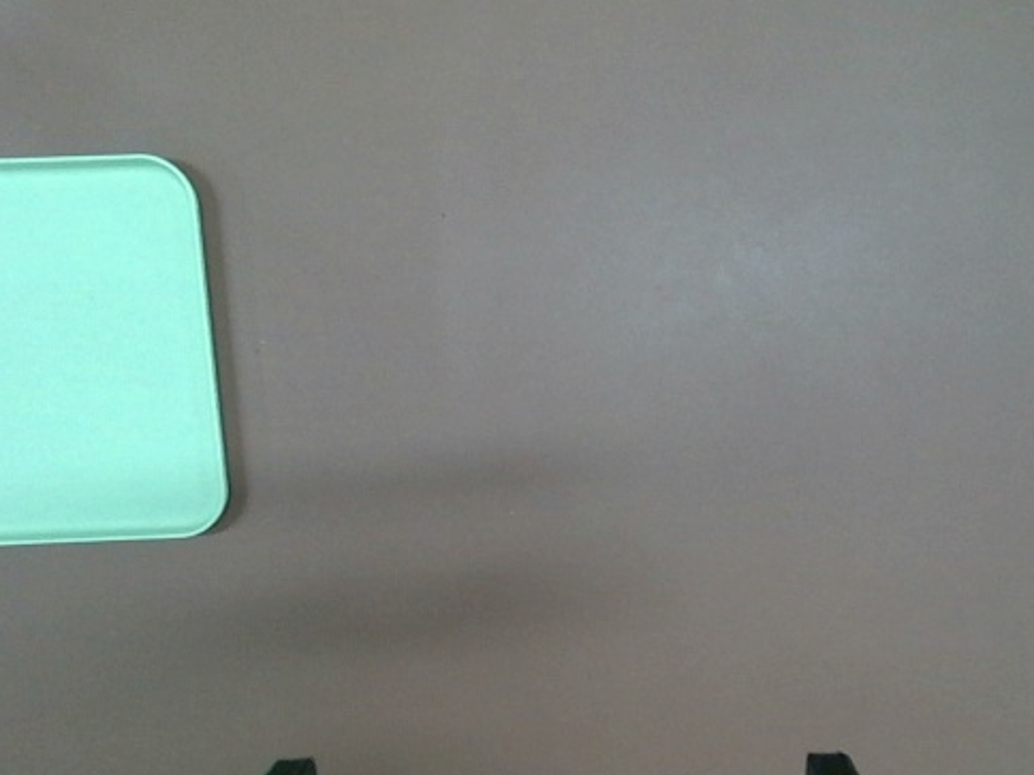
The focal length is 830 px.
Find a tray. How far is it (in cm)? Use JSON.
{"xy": [73, 389], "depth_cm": 58.0}
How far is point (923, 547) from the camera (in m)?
0.611
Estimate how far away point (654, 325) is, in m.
0.585
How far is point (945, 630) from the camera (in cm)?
62.1
